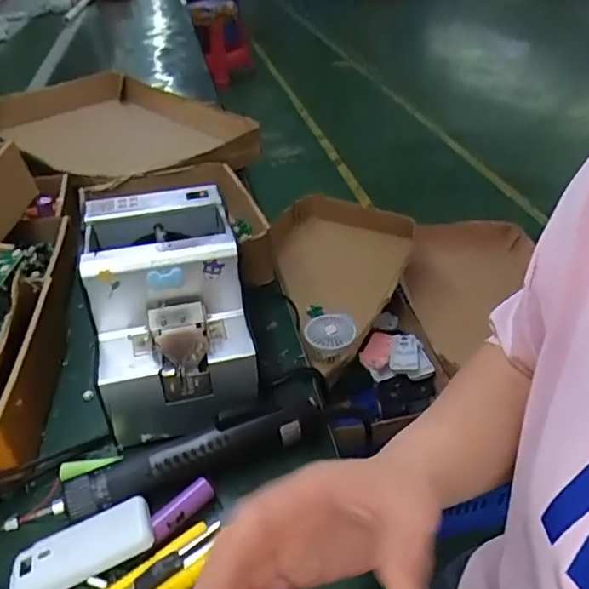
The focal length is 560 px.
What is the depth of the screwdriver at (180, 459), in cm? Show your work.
Edge pixels: (4, 523), (320, 411)
Physical span across the line of sight ≈ 25.4 cm
Span in pixels = √((320 − 4)² + (523 − 411)²) = 335 px
Distance from the camera = focal length × physical span ÷ span in pixels = 560 × 25.4 ÷ 335 = 42.5 cm
